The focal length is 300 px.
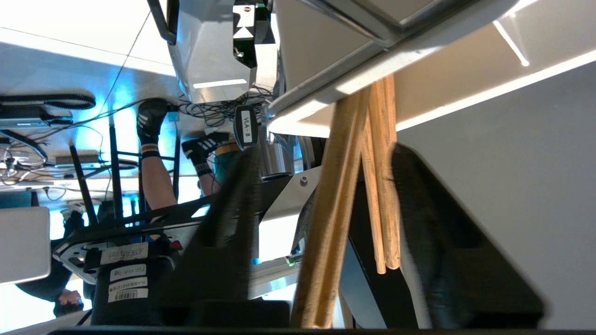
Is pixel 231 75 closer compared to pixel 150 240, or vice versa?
pixel 150 240

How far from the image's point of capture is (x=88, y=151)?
4.805 ft

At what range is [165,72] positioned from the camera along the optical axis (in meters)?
1.03

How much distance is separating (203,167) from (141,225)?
1353 mm

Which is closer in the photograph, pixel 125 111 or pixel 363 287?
pixel 363 287

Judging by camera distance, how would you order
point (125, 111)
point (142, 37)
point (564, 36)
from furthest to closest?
point (125, 111) > point (142, 37) > point (564, 36)

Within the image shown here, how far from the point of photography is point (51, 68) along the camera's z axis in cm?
90.3

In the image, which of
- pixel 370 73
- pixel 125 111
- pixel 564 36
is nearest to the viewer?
pixel 370 73

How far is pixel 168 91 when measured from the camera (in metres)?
1.15

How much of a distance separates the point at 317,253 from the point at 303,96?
5.4 cm

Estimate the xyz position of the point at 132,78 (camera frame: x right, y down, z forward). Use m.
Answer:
(-0.561, -0.317, 1.022)

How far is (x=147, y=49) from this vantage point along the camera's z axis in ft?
2.97

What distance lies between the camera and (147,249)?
0.35 m

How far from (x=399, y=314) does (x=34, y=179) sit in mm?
2067

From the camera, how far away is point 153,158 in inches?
50.09

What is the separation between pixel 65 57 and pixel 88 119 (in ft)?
1.25

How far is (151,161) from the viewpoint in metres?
1.27

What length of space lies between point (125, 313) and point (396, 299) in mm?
287

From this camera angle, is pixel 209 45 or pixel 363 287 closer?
pixel 363 287

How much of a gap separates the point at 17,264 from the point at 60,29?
1717mm

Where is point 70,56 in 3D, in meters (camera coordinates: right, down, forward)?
(-0.663, -0.335, 0.874)

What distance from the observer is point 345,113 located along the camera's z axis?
10.6 cm

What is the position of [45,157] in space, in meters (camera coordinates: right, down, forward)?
(-1.202, -0.069, 1.426)
